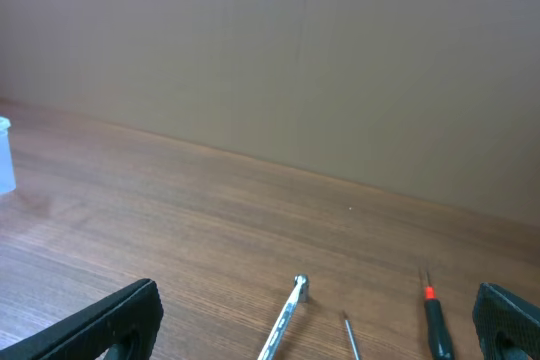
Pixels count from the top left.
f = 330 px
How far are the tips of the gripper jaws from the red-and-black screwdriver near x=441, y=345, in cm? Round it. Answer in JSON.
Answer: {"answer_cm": 27}
